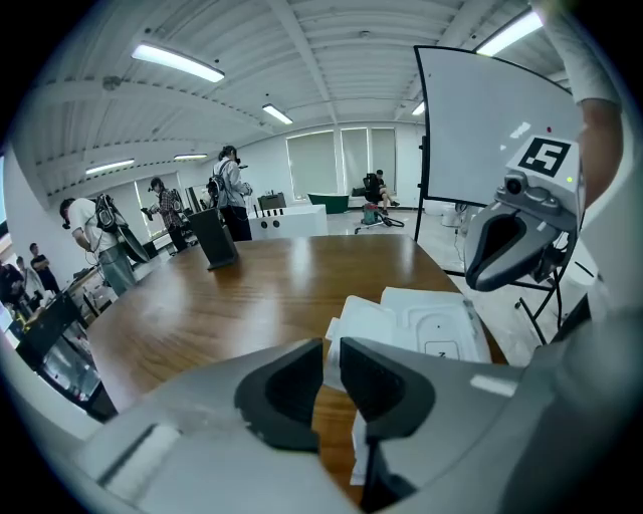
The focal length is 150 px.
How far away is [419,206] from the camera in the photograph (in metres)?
0.726

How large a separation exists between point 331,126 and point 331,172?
125.3 centimetres

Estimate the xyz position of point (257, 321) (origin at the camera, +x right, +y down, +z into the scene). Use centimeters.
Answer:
(-9.8, 8.9, 20.4)

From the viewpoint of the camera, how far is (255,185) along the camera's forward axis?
14.210ft

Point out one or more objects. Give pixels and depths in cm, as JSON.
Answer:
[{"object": "dark stand", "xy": [214, 240], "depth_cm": 36.6}]

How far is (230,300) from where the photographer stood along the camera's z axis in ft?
0.818

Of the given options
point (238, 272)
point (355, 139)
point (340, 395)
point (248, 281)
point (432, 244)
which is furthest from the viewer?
point (355, 139)

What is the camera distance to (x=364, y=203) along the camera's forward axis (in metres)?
4.284

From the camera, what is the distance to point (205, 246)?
363 mm

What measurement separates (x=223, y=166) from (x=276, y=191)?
3.398m

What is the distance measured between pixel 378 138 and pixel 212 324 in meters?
4.849

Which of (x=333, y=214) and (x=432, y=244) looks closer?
(x=432, y=244)

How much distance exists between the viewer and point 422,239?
249.2 centimetres

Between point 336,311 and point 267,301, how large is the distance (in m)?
0.116

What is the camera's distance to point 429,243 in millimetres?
2335

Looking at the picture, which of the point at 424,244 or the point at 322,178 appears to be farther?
the point at 322,178

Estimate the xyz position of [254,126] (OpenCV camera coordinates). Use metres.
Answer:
(-1.611, -3.091, 2.645)

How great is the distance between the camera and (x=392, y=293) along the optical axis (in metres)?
0.178
